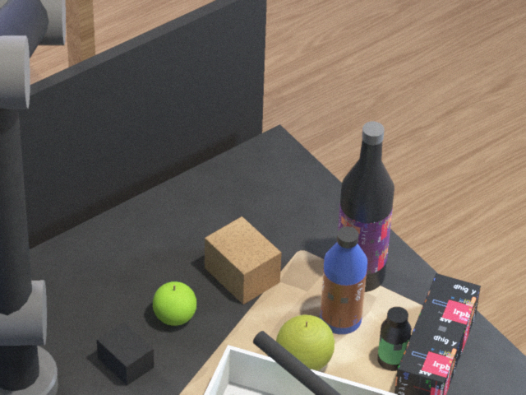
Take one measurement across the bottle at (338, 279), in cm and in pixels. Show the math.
Actual size ~ 6.0 cm
Edges: (323, 278), (365, 282)
Size in the image = sqrt((365 - 323)**2 + (282 - 278)**2) = 42 px
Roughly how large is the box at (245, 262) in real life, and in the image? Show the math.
Actual size ~ 11.6 cm
Edges: (214, 233), (271, 286)
Size in the image = sqrt((271 - 214)**2 + (286 - 233)**2) = 78 px
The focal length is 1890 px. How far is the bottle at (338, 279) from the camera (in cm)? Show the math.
Depth = focal length * actual size / size in the image = 1890 * 6.0 / 42 = 270.0 cm
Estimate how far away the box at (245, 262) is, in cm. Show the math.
Depth = focal length * actual size / size in the image = 1890 * 11.6 / 78 = 281.1 cm
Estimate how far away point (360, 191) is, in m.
2.678
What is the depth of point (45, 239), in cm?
297.1
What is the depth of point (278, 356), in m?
2.543
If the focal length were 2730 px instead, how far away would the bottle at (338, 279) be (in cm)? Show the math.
Depth = focal length * actual size / size in the image = 2730 * 6.0 / 42 = 390.0 cm
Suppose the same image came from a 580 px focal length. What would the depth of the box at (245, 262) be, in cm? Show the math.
Depth = focal length * actual size / size in the image = 580 * 11.6 / 78 = 86.3 cm
